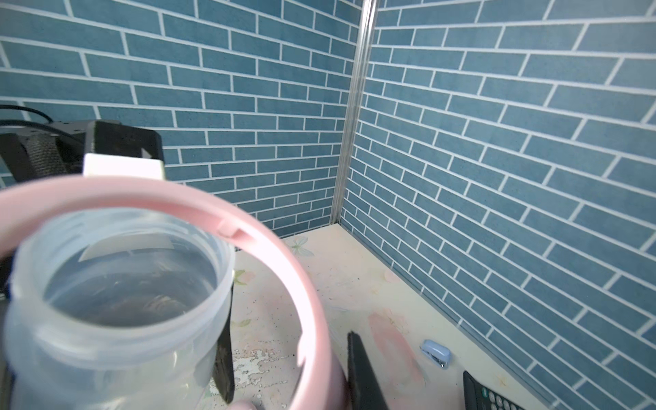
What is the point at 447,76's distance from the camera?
56.6cm

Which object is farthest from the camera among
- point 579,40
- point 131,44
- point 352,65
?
point 352,65

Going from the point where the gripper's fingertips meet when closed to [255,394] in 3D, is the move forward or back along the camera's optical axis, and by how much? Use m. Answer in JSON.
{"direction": "forward", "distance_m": 0.326}

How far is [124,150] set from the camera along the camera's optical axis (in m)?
0.13

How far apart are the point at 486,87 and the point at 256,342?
725mm

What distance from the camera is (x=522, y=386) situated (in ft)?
1.73

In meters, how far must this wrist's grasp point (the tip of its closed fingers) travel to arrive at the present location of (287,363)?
0.46

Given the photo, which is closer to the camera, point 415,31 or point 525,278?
point 525,278

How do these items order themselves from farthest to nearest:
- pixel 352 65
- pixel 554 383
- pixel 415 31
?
1. pixel 352 65
2. pixel 415 31
3. pixel 554 383

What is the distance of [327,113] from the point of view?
2.537 feet

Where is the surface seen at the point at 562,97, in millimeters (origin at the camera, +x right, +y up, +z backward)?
(423, 198, -420)

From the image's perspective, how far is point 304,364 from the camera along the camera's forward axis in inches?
2.93

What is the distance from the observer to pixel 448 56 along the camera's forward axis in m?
0.56

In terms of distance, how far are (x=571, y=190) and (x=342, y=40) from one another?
2.174ft

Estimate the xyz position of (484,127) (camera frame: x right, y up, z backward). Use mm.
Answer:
(348, 180, -524)

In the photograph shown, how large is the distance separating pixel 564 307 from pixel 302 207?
0.74m

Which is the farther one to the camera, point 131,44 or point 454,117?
point 454,117

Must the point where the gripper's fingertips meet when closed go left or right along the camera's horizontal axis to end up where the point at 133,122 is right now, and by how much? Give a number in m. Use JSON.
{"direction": "left", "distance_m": 0.420}

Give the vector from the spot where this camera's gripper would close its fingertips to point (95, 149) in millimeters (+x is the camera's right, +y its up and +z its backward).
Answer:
(-121, 81, -23)

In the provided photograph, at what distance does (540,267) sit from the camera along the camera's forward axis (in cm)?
48.5

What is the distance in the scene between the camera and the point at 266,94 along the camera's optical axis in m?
0.63

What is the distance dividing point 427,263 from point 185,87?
2.506ft

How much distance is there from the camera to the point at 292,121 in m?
0.71

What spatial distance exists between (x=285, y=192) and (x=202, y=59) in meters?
0.41

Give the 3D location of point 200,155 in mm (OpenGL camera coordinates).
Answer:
(-337, 137, -593)

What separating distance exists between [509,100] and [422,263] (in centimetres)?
44.5

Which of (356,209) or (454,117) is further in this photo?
(356,209)
